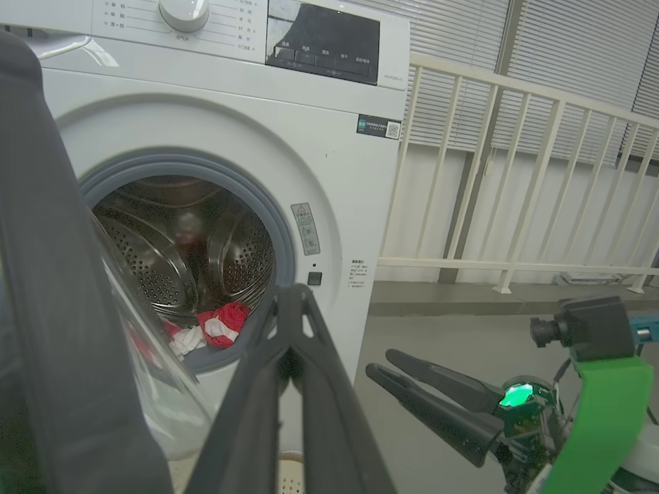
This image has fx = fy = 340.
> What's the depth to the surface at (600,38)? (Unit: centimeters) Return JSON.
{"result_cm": 166.0}
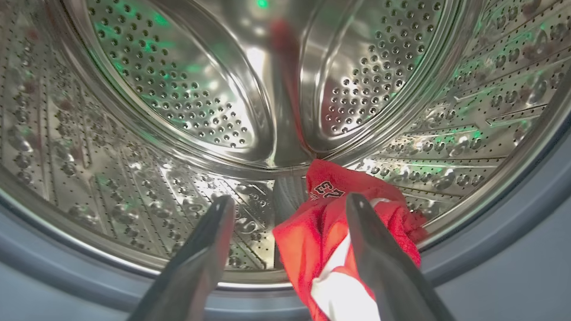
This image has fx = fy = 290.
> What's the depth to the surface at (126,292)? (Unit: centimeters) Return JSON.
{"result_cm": 18.7}
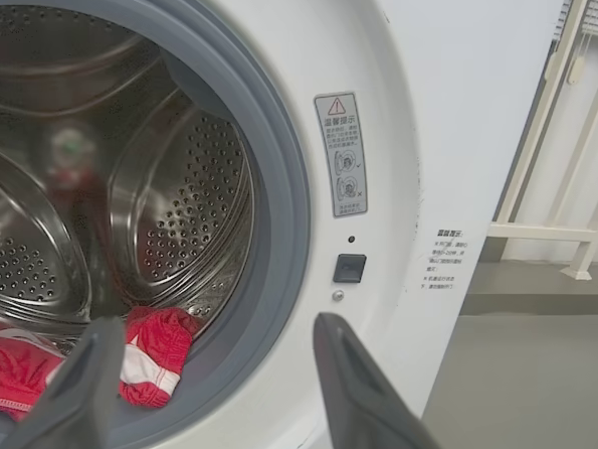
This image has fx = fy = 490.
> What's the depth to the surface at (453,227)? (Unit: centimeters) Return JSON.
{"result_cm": 35.9}
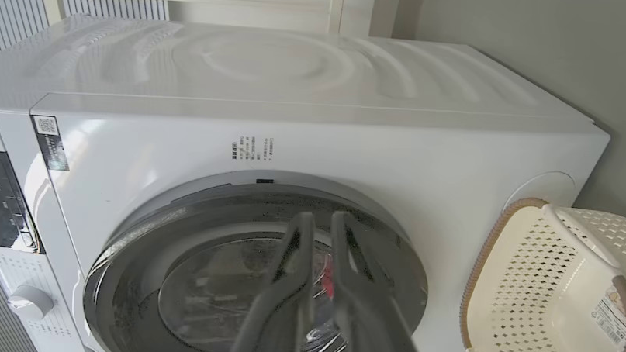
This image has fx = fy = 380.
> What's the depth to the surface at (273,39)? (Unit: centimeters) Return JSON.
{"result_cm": 67.4}
